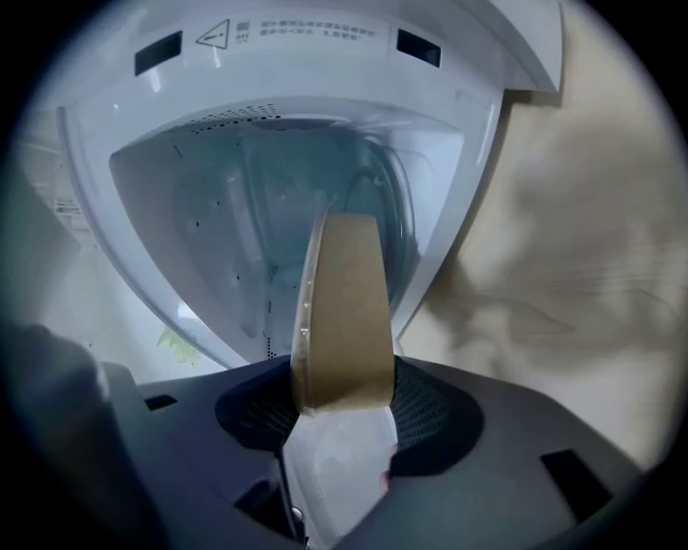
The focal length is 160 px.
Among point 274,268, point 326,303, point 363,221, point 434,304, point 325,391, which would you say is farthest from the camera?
point 274,268

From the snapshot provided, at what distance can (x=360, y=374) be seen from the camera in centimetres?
7.5

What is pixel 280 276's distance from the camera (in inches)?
14.85

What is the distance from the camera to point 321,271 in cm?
10.0

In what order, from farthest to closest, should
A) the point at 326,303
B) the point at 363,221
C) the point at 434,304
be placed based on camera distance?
the point at 434,304 → the point at 363,221 → the point at 326,303

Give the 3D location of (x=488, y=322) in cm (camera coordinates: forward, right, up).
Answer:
(11.5, 12.6, -4.1)

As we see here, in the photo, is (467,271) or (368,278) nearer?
(368,278)

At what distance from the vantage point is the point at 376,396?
7.4cm

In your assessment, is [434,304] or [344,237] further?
[434,304]

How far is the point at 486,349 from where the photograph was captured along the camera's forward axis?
4.58 inches

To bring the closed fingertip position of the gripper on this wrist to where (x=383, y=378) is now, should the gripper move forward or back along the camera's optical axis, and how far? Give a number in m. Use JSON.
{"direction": "back", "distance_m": 0.031}

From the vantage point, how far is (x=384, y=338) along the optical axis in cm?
8.6

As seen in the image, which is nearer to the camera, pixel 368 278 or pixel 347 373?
pixel 347 373

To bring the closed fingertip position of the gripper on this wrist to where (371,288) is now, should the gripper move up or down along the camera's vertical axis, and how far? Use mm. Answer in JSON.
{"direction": "up", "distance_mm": 46}

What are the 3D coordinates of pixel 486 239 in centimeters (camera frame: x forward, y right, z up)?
(10.8, 11.5, 3.1)

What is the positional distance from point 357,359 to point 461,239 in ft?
0.46

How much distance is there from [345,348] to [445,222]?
0.12 meters

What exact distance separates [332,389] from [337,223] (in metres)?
0.10

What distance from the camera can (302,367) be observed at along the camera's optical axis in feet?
0.24

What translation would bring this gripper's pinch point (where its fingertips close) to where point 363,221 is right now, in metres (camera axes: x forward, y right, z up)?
(0.012, 0.020, 0.094)

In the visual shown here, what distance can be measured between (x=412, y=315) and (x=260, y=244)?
1.048ft

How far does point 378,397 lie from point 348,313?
5.0 centimetres

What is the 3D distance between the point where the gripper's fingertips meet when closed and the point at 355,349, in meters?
0.03

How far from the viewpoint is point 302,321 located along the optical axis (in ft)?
0.28

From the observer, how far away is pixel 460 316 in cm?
14.6

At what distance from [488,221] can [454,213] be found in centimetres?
3.4

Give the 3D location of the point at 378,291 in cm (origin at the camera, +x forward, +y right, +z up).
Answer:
(9.9, 2.0, -0.9)
